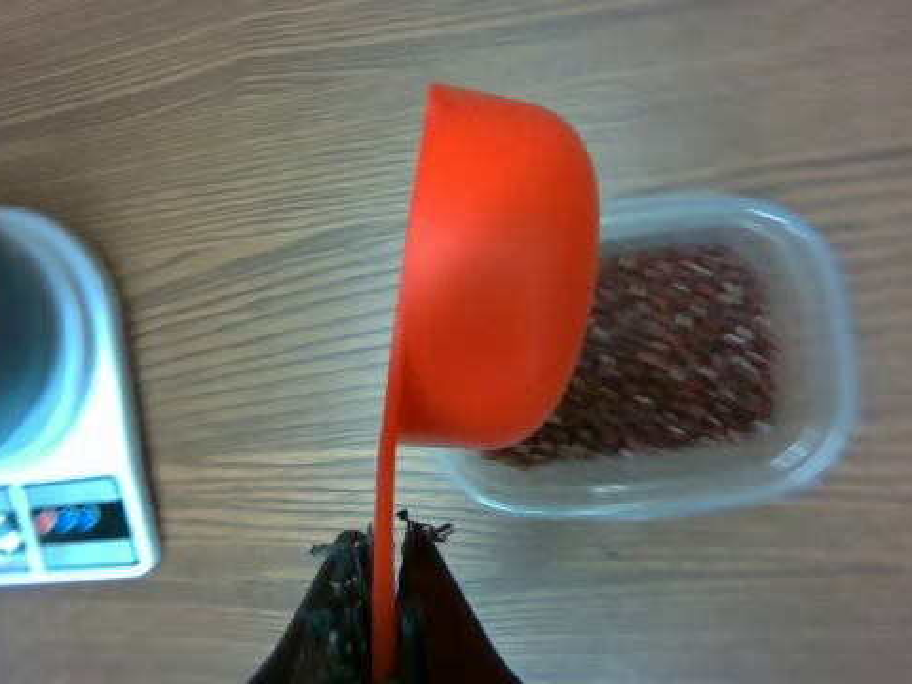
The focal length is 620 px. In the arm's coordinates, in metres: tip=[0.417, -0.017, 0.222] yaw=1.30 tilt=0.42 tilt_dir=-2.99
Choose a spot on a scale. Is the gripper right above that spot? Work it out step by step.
Scale: at (38, 519)
Spot straight below the gripper: (481, 387)
Offset right in the picture ≈ -0.256 m
Offset up in the picture ≈ -0.084 m
Picture right, in the arm's axes = (cos(yaw), sin(yaw)) = (cos(1.30), sin(1.30)) = (0.267, 0.964)
Picture up, in the arm's axes = (-sin(yaw), cos(yaw)) = (-0.964, 0.267)
Move = offset right × picture right + offset up × picture up = -0.256 × (0.267, 0.964) + (-0.084) × (-0.964, 0.267) = (0.013, -0.269) m
Goal = tip + move = (0.417, -0.017) + (0.013, -0.269) = (0.430, -0.286) m
Distance to move = √(0.013² + (-0.269)²) = 0.269 m
Lined up (within 0.02 m)? 0.269 ≥ 0.02, so no
